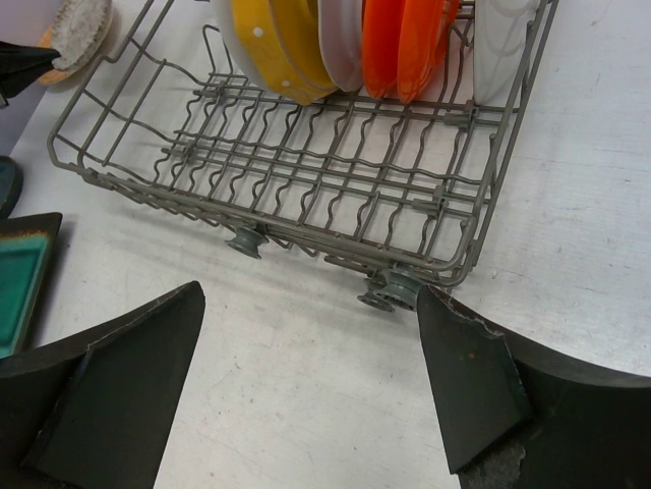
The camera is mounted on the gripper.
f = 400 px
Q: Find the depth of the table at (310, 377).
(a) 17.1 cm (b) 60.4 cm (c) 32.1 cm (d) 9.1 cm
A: c
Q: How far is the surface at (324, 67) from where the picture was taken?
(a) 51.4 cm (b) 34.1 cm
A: b
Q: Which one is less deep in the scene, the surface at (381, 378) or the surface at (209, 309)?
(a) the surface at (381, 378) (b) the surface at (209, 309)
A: a
